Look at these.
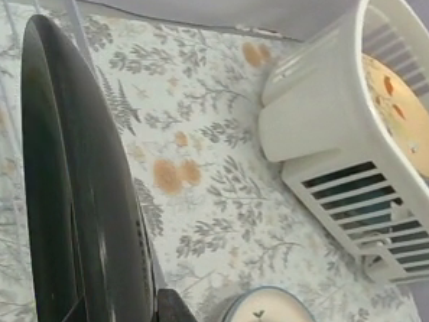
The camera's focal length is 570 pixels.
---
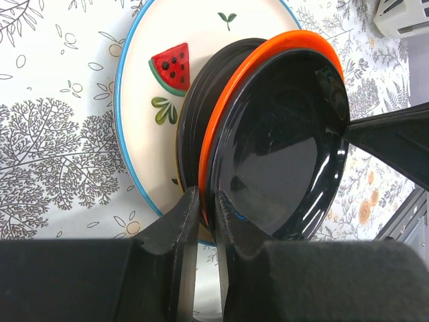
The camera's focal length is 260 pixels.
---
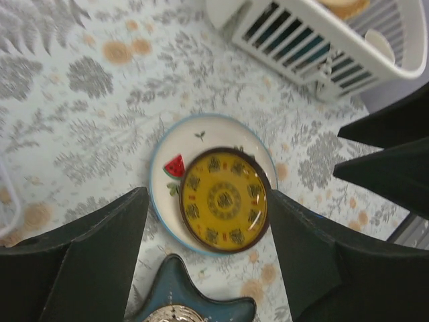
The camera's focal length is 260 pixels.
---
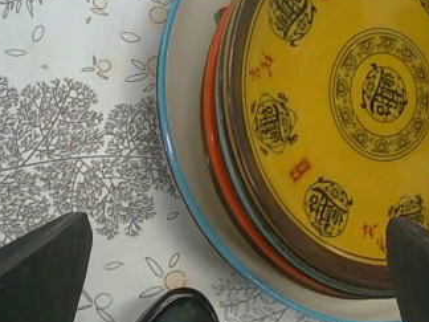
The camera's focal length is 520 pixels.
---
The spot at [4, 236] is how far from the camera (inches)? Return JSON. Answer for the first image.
{"value_in": 16.4}

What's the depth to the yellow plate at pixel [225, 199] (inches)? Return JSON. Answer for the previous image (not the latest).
{"value_in": 15.1}

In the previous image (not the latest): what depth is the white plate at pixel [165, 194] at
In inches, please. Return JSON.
{"value_in": 13.7}

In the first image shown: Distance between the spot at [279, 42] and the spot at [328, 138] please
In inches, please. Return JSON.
{"value_in": 10.4}

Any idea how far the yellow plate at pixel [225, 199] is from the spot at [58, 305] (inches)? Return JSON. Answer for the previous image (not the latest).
{"value_in": 12.7}

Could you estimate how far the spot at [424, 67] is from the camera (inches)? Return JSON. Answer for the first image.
{"value_in": 36.3}

